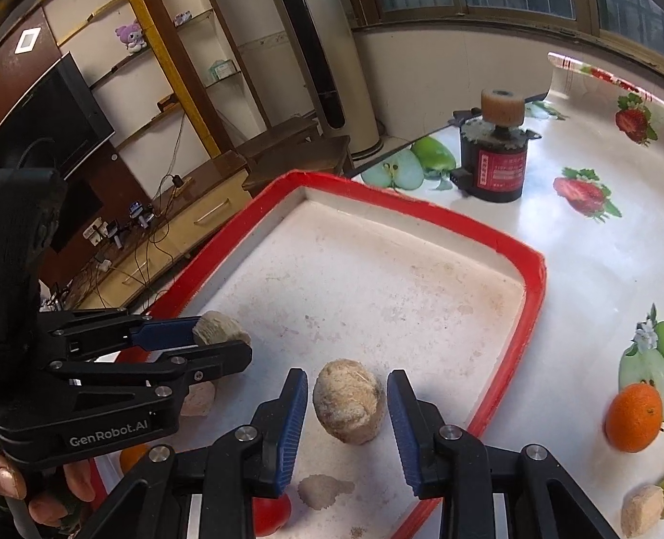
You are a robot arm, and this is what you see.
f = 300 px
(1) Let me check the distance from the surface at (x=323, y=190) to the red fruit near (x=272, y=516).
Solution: 22.1 centimetres
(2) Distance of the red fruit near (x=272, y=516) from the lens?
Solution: 9.4 centimetres
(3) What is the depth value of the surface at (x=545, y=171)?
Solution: 22.7 centimetres
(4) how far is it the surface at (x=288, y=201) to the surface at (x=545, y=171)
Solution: 25.1 centimetres
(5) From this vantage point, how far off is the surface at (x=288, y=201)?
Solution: 24.8 centimetres
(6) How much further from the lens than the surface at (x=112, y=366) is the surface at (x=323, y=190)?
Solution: 13.9 centimetres
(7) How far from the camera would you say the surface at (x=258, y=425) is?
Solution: 8.2 centimetres
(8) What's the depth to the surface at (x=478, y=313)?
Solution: 15.3 centimetres
